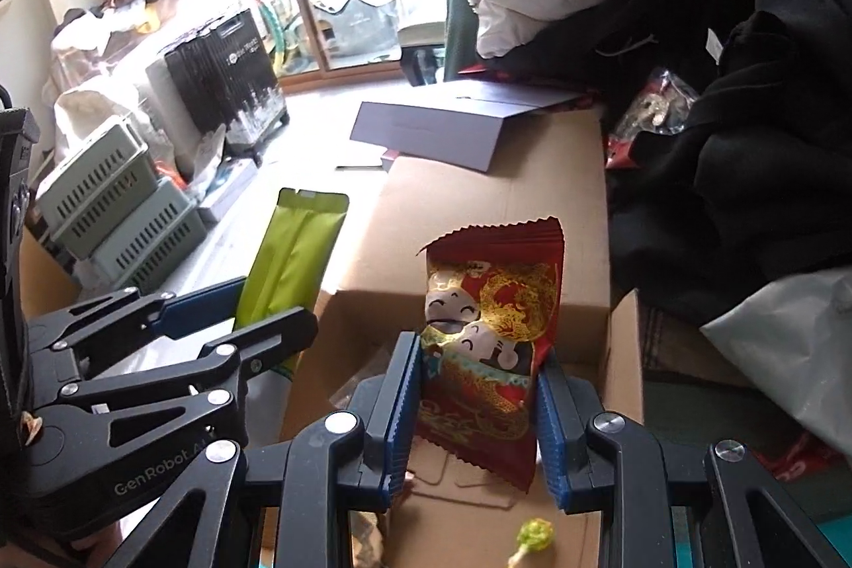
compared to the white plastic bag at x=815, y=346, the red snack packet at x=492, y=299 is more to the left in this shot.
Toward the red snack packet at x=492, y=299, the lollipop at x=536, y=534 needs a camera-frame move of 4 centimeters to the left, 19 centimeters up and 11 centimeters back.
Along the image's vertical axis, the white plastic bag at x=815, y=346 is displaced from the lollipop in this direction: up.
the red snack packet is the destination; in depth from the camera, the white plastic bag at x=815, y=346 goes closer
